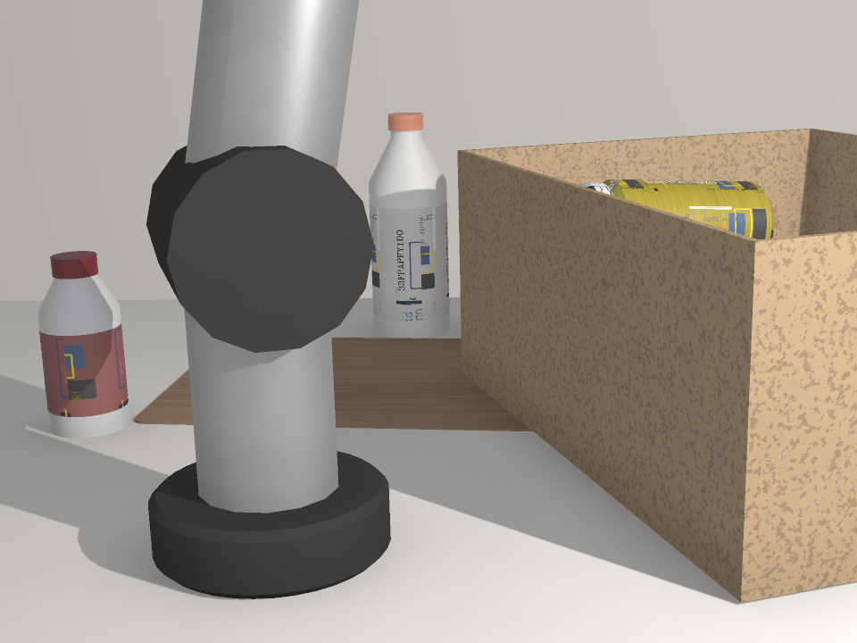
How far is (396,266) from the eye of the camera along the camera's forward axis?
3.384 ft

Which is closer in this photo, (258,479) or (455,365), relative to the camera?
(258,479)

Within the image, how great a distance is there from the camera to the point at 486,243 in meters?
0.854

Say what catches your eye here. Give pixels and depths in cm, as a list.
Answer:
- bottle (82, 350): 80.5 cm

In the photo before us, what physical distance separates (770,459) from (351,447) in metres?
0.311

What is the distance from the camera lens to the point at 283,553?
57.9 centimetres

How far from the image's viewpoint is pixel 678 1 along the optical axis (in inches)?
126.30

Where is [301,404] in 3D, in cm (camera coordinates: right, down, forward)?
(-6.2, 4.0, 59.4)

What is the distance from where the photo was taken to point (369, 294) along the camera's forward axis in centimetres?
375.0

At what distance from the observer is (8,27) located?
400.1 cm

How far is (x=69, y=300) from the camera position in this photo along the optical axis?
0.802m

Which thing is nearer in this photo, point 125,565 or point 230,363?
point 230,363

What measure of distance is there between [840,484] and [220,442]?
0.967ft

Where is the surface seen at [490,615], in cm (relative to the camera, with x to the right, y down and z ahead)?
(2.9, 13.6, 56.5)

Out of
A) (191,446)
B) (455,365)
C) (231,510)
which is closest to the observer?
(231,510)

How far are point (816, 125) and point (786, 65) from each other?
173mm

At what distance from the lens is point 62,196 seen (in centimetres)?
408.4

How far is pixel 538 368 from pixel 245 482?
0.250 meters
